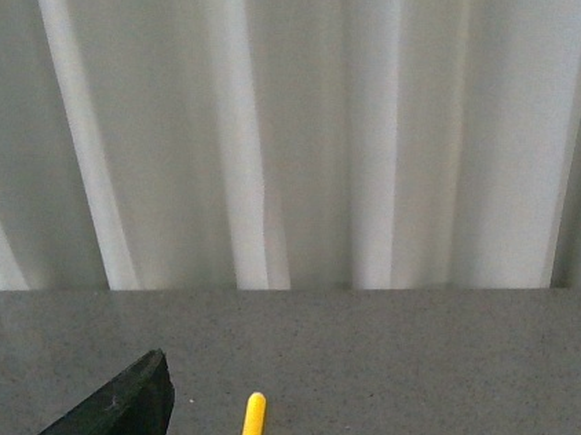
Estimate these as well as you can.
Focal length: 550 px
Distance of pixel [516, 355] relative to pixel [152, 311] in cm? Digits only. Answer: 39.8
how far is pixel [251, 369] from pixel [479, 83] in real life
Report lengths in cm. Digits only. Answer: 37.2
Compare the depth of pixel [516, 384] and pixel [479, 83]. Which is farther? Answer: pixel [479, 83]
Estimate how far pixel [311, 331] lies from pixel [452, 61] in the physical scene. Report lengths in cm. Digits only. Answer: 31.6
Can you tell how far pixel [152, 311] is from the camera in cm? Digits only. Answer: 63.4
